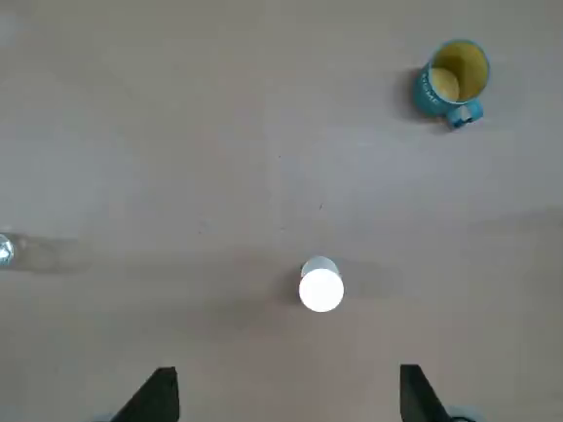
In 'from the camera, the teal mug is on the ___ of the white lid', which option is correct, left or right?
Right.
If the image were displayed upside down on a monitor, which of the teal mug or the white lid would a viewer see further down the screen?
The teal mug.
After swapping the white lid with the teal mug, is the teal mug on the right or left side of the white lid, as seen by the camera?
Left.
